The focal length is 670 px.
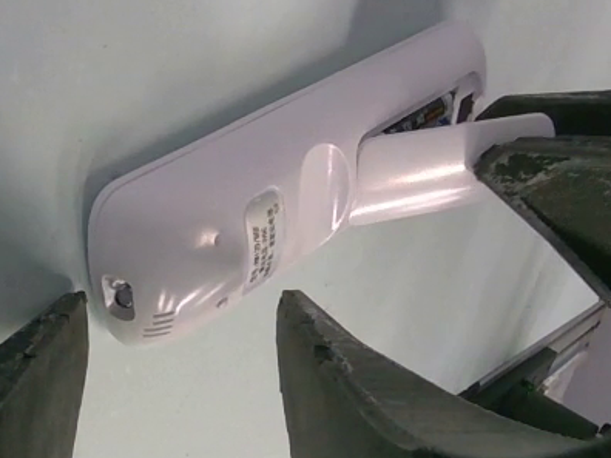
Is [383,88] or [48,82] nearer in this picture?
[48,82]

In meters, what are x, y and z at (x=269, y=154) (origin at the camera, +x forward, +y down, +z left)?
(0.151, -0.017, 0.009)

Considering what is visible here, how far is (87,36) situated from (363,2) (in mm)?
90

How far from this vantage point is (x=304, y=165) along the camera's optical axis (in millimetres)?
158

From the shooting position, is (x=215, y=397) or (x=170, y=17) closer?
(x=170, y=17)

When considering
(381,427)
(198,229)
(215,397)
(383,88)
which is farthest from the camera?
(215,397)

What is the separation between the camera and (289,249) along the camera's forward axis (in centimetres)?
16.3

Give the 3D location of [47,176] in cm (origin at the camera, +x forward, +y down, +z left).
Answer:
(12.3, -1.0, 5.1)

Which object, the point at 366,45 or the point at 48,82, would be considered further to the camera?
the point at 366,45

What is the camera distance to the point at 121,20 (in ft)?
0.40

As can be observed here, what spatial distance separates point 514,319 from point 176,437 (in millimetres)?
348

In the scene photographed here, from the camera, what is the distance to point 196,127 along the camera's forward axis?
152mm

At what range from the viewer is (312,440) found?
10.8cm

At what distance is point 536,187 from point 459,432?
123 mm

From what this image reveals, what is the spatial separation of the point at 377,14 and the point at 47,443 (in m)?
0.14

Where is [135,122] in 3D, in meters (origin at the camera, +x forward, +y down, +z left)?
(0.136, -0.022, 0.036)

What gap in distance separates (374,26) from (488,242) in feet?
0.66

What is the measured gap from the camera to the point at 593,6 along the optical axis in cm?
33.4

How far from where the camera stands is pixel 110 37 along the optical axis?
12.2cm

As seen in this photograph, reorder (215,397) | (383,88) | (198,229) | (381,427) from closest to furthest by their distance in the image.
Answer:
(381,427) < (198,229) < (383,88) < (215,397)

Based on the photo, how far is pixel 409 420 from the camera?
8.2 cm

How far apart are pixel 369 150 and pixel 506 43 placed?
12.4 cm

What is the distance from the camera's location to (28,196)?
12.2 cm
